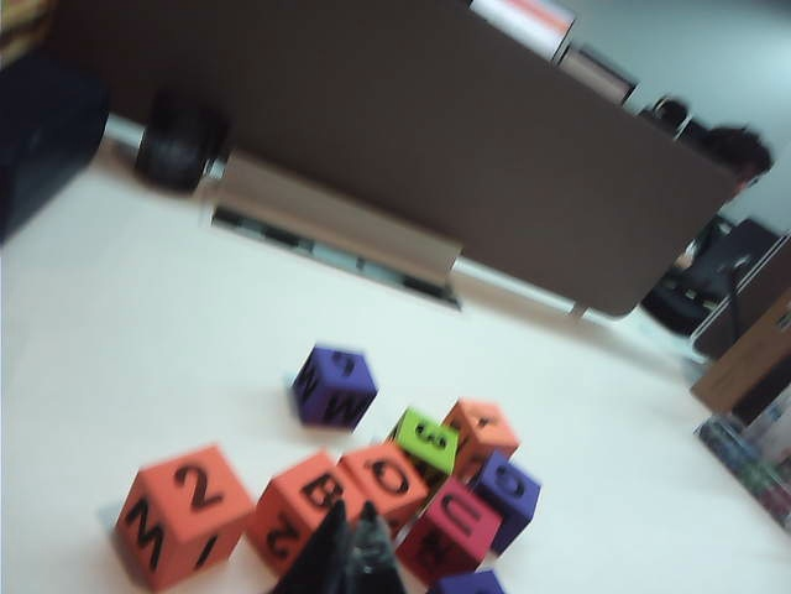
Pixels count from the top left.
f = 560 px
**Question:** How far do the fingertips need to slide left or right to match up with the green cube at (429, 444)? [centimeters] Positive means right.
**Answer:** 2.6

**Question:** The orange foam cube at (380, 469) closer than 20cm to the fingertips?
**Answer:** Nope

